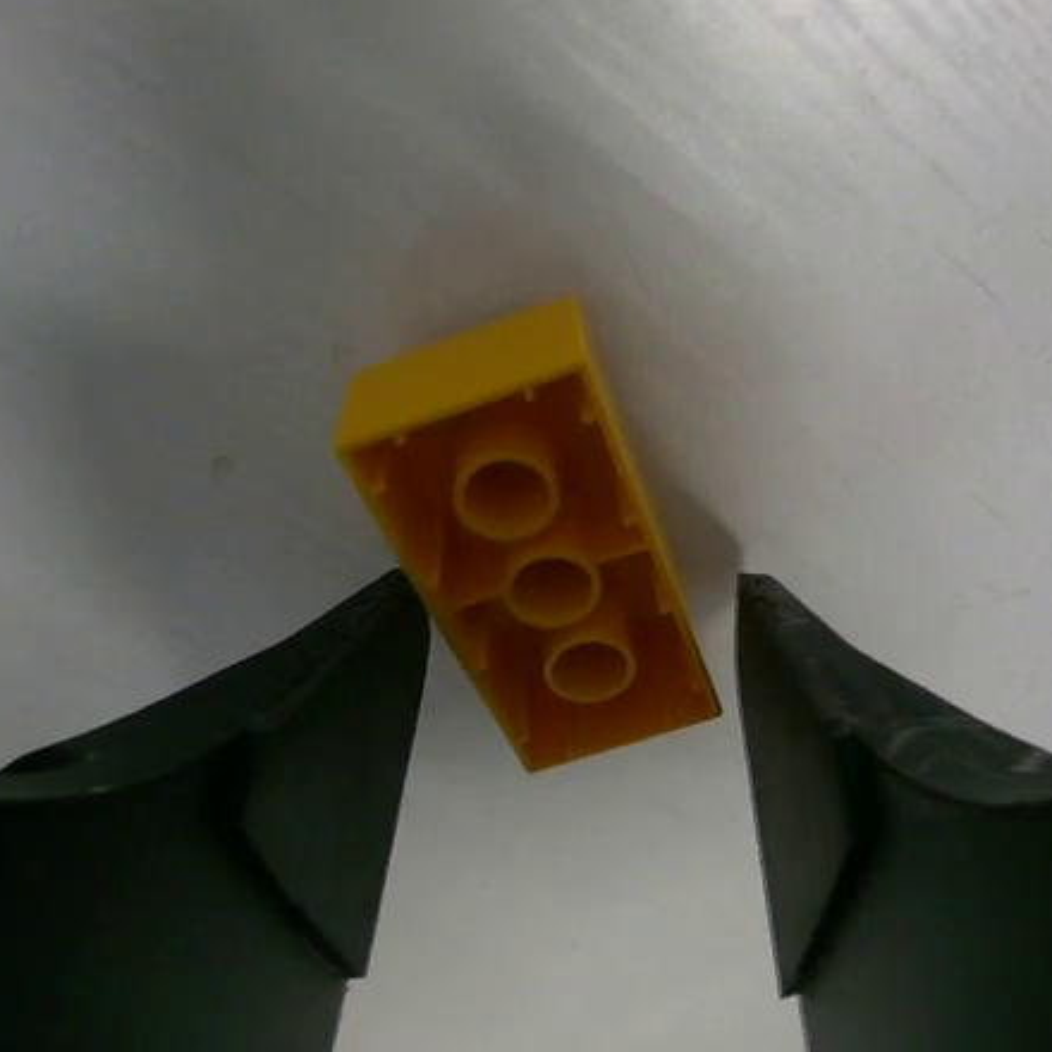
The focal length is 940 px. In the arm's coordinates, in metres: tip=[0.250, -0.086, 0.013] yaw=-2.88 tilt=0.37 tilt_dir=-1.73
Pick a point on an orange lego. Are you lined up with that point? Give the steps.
Orange lego: pixel (481, 448)
Where the gripper would land: (577, 592)
Error right in the picture ~ -0.013 m
Error up in the picture ~ 0.038 m
Picture right, in the arm's axes = (cos(yaw), sin(yaw)) = (cos(-2.88), sin(-2.88)) = (-0.966, -0.259)
Picture up, in the arm's axes = (-sin(yaw), cos(yaw)) = (0.259, -0.966)
Move = error right * picture right + error up * picture up = -0.013 * (-0.966, -0.259) + 0.038 * (0.259, -0.966) = (0.022, -0.033) m
New position = tip + move = (0.250, -0.086) + (0.022, -0.033) = (0.272, -0.119) m
Distance to move = sqrt(0.022**2 + (-0.033)**2) = 0.040 m
Lined up (within 0.02 m)? 0.040 >= 0.02, so no
